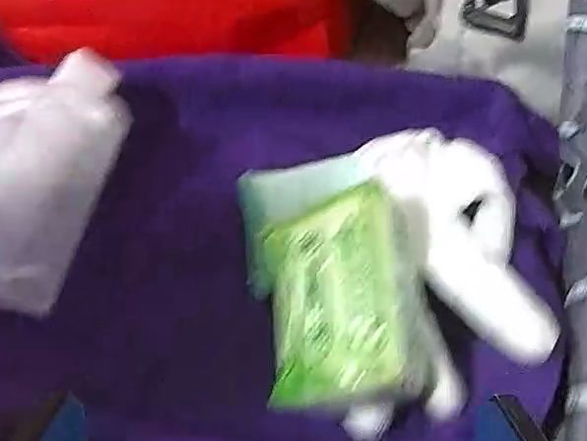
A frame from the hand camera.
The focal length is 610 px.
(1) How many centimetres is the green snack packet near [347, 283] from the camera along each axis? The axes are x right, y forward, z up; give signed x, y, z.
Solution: (2.2, 20.3, -1.4)
